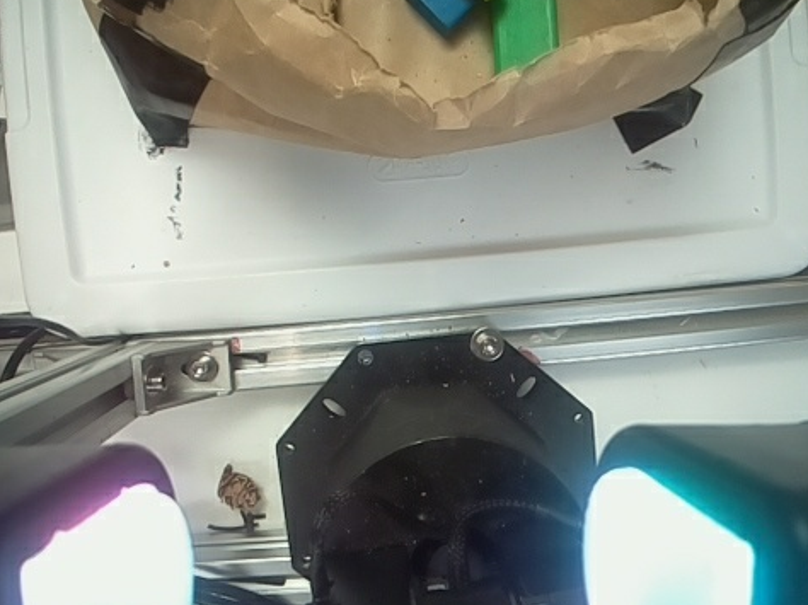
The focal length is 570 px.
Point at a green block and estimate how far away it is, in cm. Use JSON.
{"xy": [522, 14], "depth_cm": 26.7}
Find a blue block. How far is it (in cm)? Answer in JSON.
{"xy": [444, 0], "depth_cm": 27.0}
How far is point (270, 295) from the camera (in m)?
0.278
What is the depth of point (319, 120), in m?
0.178
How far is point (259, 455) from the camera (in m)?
0.280
